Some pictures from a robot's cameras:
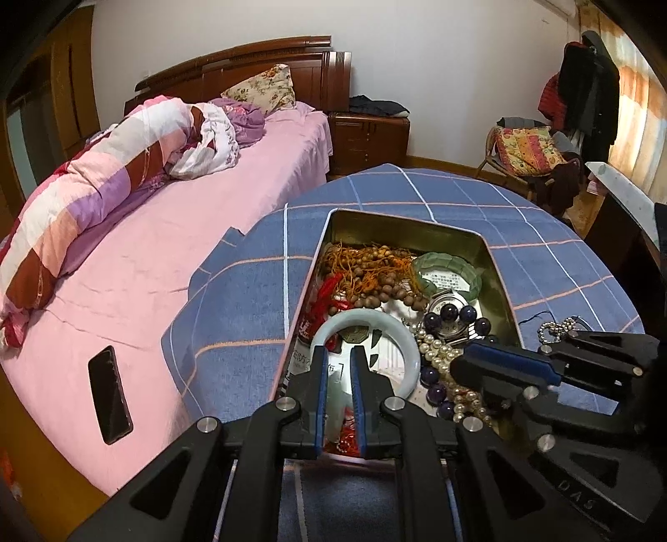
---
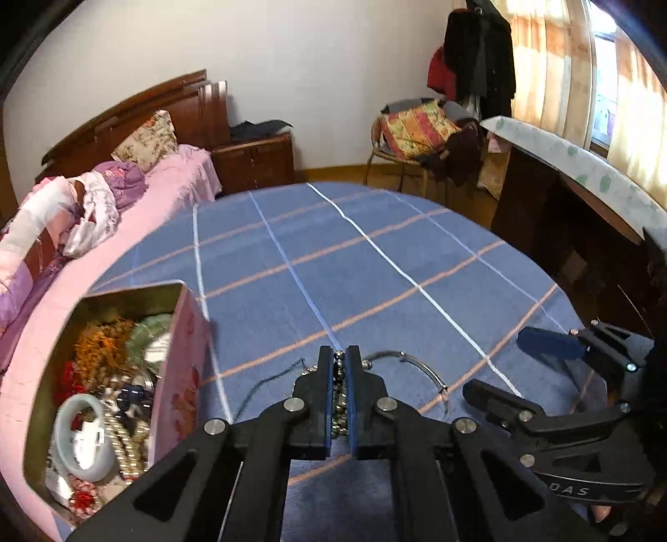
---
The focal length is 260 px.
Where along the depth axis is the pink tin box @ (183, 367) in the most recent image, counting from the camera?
~13.9 centimeters

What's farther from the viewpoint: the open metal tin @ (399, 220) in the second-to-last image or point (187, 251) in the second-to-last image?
Point (187, 251) in the second-to-last image

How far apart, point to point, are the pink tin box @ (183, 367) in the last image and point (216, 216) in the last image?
~24.3 centimeters

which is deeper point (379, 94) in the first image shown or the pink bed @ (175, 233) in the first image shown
Point (379, 94) in the first image shown

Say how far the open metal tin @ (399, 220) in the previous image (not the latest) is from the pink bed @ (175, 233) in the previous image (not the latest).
~53.2 centimeters

